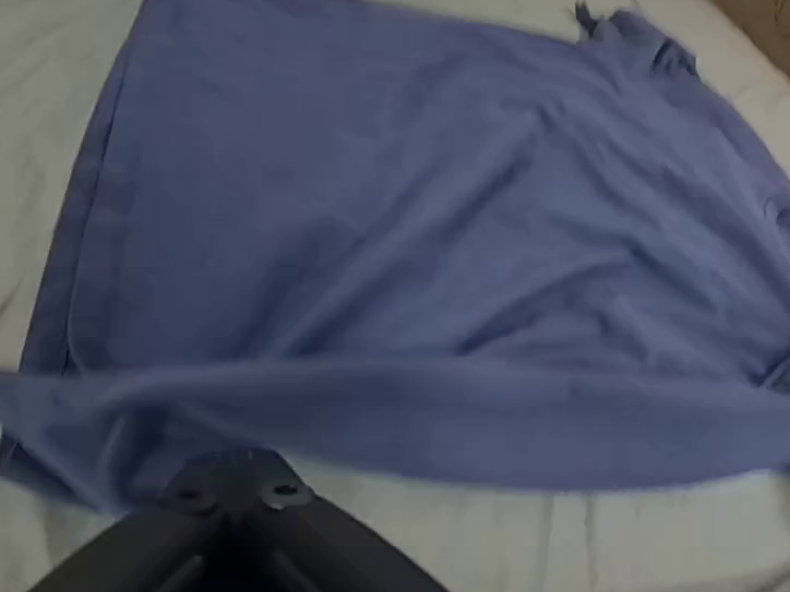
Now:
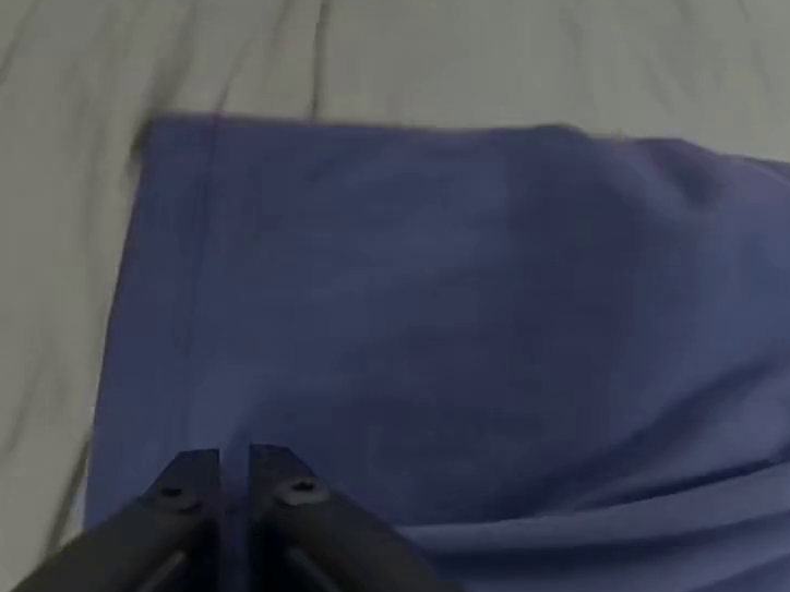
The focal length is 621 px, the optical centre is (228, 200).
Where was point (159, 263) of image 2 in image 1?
[52, 237]
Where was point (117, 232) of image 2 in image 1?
[33, 222]
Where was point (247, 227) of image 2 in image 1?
[103, 224]
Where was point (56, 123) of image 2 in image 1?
[10, 167]
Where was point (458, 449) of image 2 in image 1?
[203, 346]
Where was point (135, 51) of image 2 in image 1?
[62, 136]
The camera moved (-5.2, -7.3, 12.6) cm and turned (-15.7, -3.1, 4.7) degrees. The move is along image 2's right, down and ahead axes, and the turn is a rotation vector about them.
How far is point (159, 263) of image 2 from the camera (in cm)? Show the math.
In image 1: (52, 237)
Lens distortion: small
Without the rotation = (52, 237) rotated by (15.7, 3.1, -4.7) degrees = (82, 79)
Disparity in y = 79 - 263 = -184 px
Pixels from centre = 79 - 200 = -121 px
Depth = (focal length * move down - pixels from centre * move ahead) / disparity = (621 * (-7.3) - (-121) * 12.6) / (-184) = (-4533.3 - (-1524.6)) / (-184) = -3008.7 / (-184) = 16.4 cm
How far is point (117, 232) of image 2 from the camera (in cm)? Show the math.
In image 1: (33, 222)
Lens distortion: small
Without the rotation = (33, 222) rotated by (15.7, 3.1, -4.7) degrees = (61, 65)
Disparity in y = 65 - 232 = -167 px
Pixels from centre = 65 - 200 = -135 px
Depth = (focal length * move down - pixels from centre * move ahead) / disparity = (621 * (-7.3) - (-135) * 12.6) / (-167) = (-4533.3 - (-1701)) / (-167) = -2832.3 / (-167) = 17.0 cm
